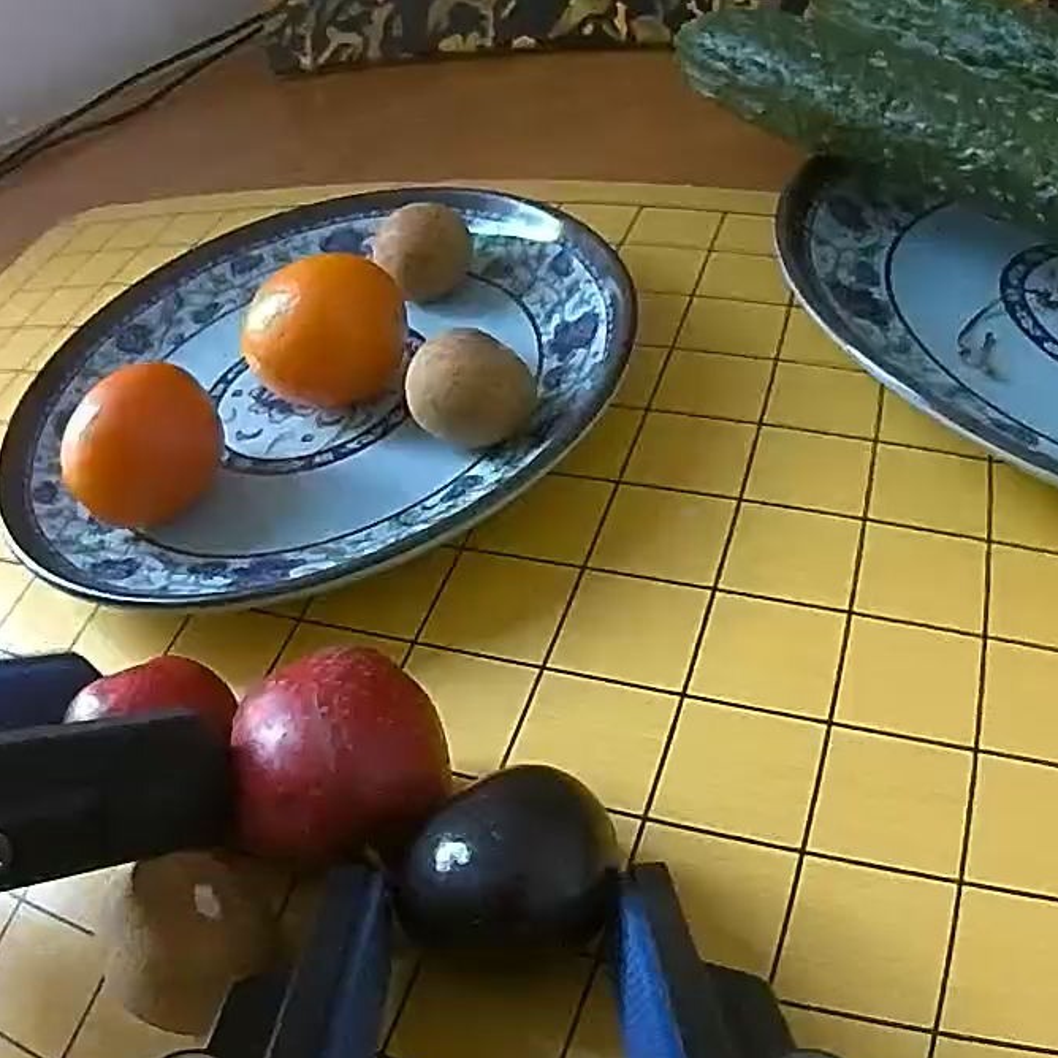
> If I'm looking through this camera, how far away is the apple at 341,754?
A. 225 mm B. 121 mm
B
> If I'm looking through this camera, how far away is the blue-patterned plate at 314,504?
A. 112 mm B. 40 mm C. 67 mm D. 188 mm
D
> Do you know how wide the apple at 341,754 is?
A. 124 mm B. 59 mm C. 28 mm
C
